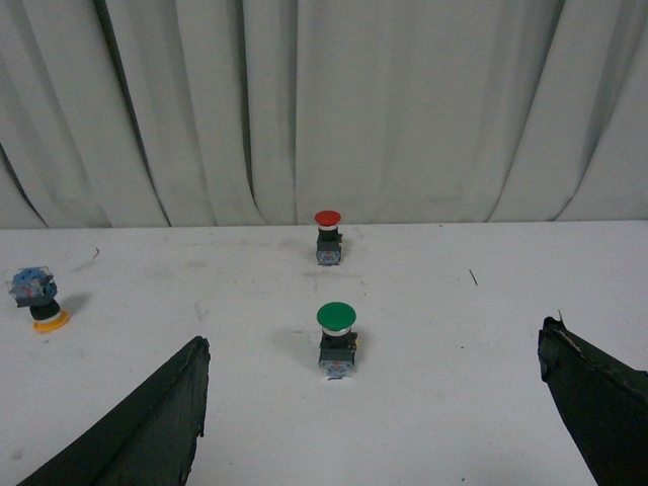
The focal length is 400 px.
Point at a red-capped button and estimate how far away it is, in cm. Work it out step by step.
Pixel: (327, 218)
Opposite edges: (315, 218), (340, 218)
Size in the image = 340 − 315 = 25 px
Actual size ≈ 3.5 cm
Distance = focal length × actual size / size in the image = 400 × 3.5 / 25 = 56.0 cm
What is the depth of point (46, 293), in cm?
46.2
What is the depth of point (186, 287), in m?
0.564
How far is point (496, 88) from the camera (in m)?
0.557
